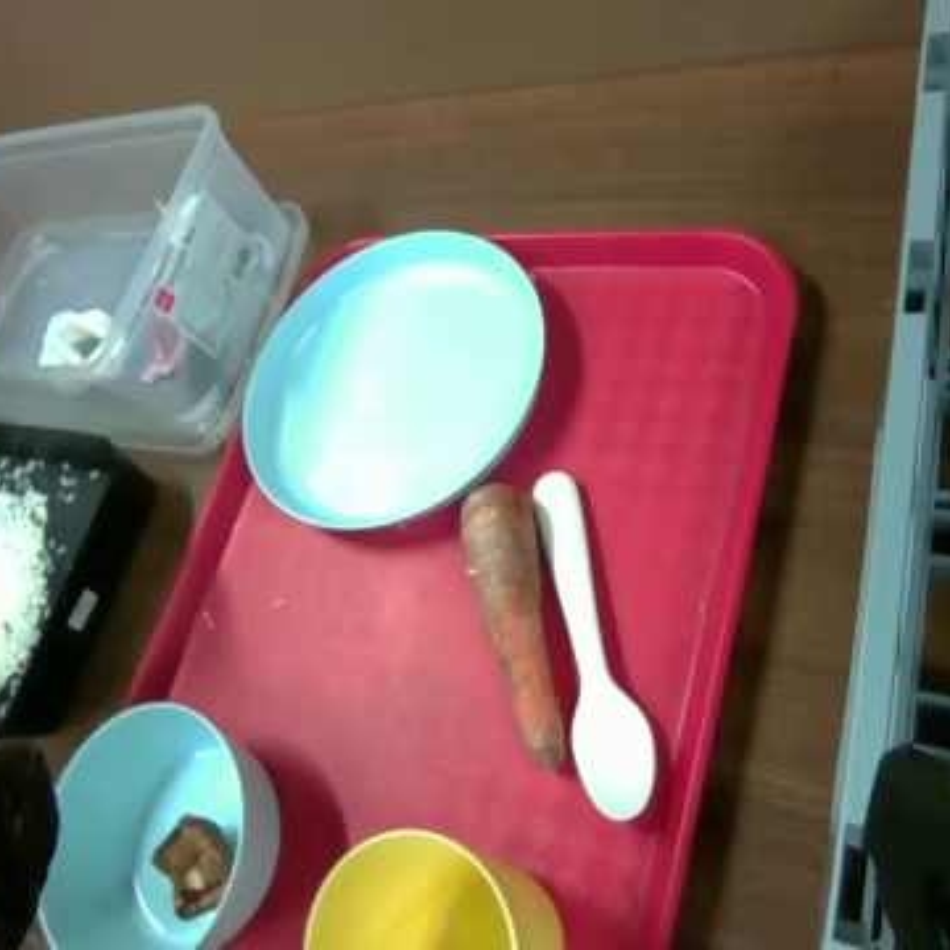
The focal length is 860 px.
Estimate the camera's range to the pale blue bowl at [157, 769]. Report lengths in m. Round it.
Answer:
0.42 meters
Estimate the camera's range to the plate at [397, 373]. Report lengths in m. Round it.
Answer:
0.49 meters
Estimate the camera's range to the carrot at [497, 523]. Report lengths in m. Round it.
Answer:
0.38 meters
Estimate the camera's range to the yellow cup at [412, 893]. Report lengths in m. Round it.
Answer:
0.31 meters
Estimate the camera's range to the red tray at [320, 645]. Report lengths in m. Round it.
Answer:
0.44 meters
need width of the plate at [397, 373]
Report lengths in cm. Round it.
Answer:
19 centimeters
